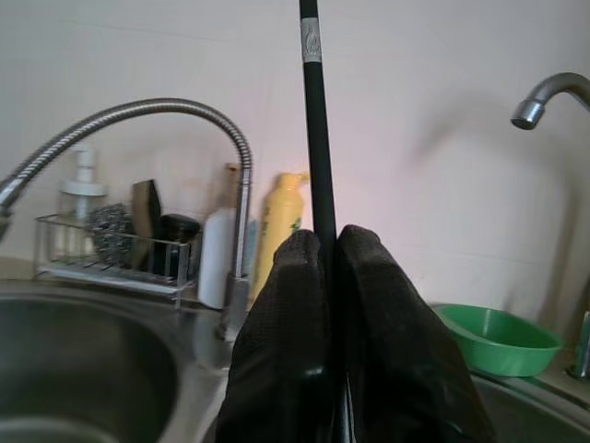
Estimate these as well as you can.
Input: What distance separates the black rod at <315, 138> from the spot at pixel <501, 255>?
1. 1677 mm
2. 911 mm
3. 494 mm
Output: 3
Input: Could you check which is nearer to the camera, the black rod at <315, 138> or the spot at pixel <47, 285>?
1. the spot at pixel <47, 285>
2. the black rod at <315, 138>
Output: 2
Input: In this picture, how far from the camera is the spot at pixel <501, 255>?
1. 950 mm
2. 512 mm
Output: 2
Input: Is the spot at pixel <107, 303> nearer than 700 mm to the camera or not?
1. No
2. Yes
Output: 2
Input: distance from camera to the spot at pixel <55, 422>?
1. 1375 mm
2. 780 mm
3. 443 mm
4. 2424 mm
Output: 3
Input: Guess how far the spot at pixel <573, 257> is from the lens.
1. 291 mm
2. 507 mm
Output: 2
